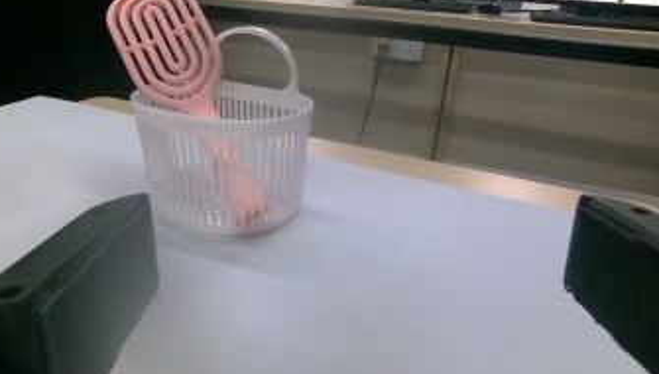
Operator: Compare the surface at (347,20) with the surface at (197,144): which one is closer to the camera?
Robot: surface at (197,144)
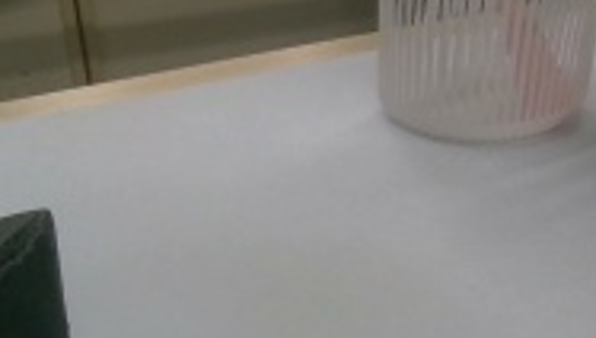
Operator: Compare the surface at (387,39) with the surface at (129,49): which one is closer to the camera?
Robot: surface at (387,39)
